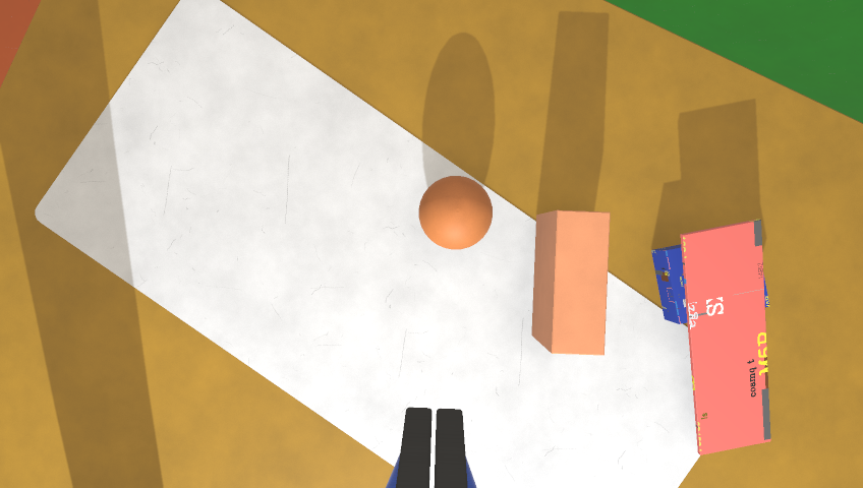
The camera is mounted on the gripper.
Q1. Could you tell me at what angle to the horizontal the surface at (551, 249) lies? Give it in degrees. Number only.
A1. 89

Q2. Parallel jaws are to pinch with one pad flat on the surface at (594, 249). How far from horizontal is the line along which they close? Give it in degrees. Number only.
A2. 90

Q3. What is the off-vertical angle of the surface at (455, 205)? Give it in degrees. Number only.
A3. 82

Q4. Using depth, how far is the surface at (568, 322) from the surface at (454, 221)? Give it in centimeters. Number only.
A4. 12.5

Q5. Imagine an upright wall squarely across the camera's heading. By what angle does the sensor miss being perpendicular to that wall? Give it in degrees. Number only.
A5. 1

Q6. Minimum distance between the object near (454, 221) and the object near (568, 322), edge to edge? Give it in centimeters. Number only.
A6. 4.7

